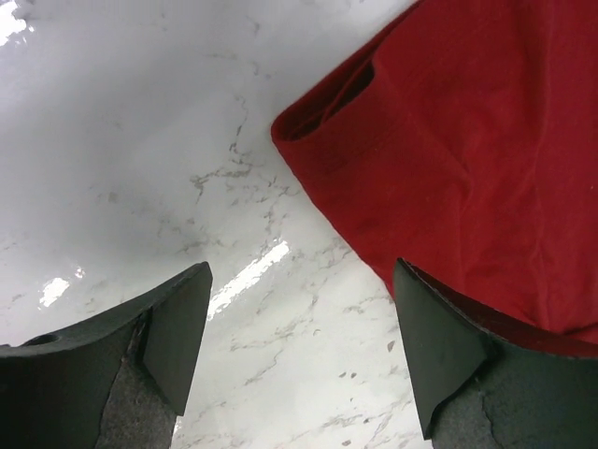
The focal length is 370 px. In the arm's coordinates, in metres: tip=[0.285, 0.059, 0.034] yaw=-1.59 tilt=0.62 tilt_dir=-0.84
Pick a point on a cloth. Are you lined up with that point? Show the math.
Cloth: at (443, 149)
Spot straight below the gripper: (273, 243)
Offset right in the image ≈ 0.090 m
Offset up in the image ≈ 0.035 m
Image right, in the arm's axes = (cos(yaw), sin(yaw)) = (cos(-1.59), sin(-1.59)) = (-0.019, -1.000)
Image up, in the arm's axes = (-sin(yaw), cos(yaw)) = (1.000, -0.019)
Move = offset right × image right + offset up × image up = 0.090 × (-0.019, -1.000) + 0.035 × (1.000, -0.019) = (0.033, -0.091) m
Goal = tip + move = (0.285, 0.059) + (0.033, -0.091) = (0.318, -0.032) m
Distance to move = √(0.033² + (-0.091)²) = 0.097 m
Lined up (within 0.02 m)? 0.097 ≥ 0.02, so no
